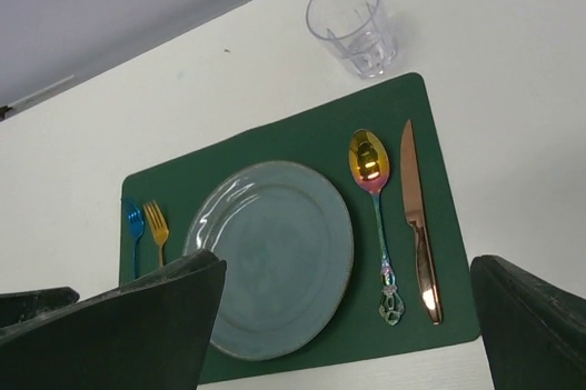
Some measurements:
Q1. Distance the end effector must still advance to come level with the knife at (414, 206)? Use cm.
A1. 20.9 cm

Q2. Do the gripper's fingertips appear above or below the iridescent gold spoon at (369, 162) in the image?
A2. below

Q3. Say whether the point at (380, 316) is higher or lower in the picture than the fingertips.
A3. lower

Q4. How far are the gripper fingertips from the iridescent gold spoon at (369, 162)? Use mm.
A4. 320 mm

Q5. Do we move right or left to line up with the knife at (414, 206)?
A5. right

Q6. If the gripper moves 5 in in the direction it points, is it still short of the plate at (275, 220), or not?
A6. yes

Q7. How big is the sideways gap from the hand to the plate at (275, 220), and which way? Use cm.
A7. 8.8 cm to the left

